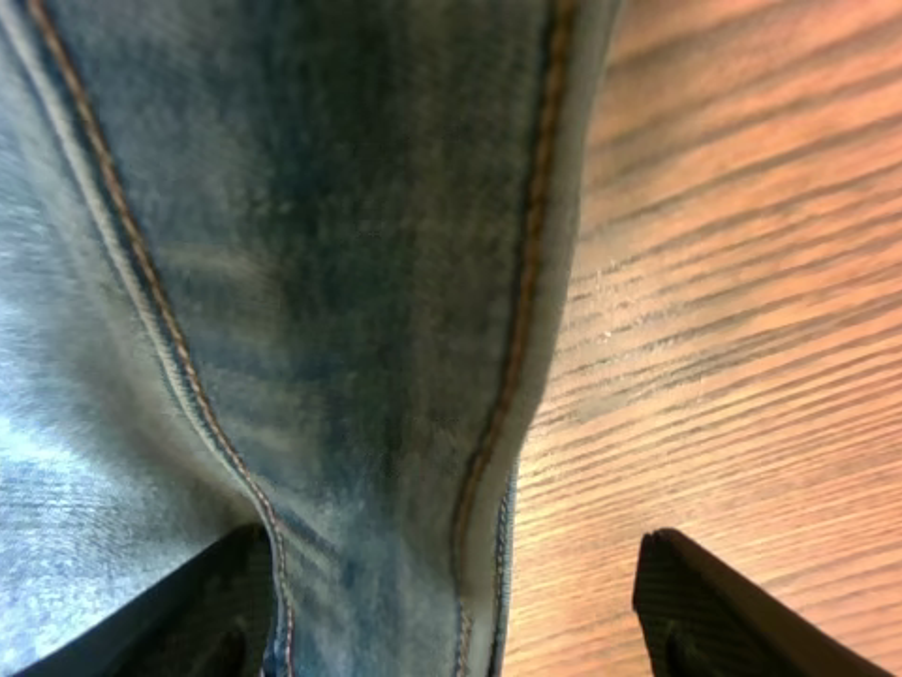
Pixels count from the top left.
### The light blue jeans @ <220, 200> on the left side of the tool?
yes

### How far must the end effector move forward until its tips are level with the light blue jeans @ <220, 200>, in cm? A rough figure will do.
4

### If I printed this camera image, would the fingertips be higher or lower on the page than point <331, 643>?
higher

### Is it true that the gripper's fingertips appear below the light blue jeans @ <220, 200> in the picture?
yes

